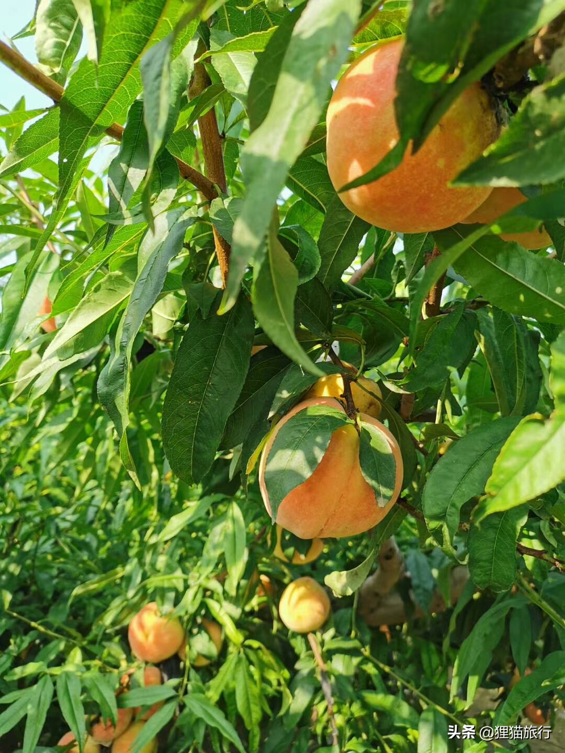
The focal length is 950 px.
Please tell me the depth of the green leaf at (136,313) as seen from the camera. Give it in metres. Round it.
Depth: 0.47 metres.
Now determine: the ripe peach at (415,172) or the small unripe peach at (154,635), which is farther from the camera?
The small unripe peach, it's more distant.
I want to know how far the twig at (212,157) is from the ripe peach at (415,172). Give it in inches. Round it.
Roughly 7 inches in a straight line.
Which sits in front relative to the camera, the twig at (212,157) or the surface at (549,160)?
the surface at (549,160)
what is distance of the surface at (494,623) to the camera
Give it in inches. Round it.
About 32 inches from the camera.
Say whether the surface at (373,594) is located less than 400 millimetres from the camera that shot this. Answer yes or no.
No
